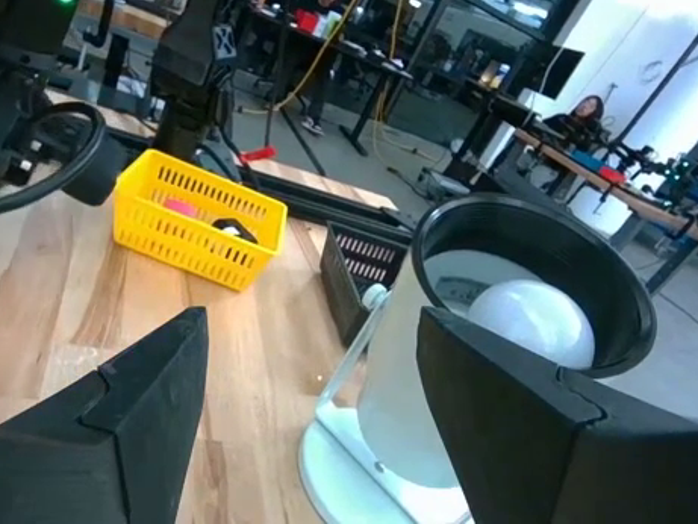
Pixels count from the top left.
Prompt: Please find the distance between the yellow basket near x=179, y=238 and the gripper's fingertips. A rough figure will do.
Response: around 326 millimetres

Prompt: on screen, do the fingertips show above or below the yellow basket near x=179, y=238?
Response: below

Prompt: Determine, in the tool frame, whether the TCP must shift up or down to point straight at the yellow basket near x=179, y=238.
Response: down

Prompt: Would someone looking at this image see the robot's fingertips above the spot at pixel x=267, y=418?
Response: yes

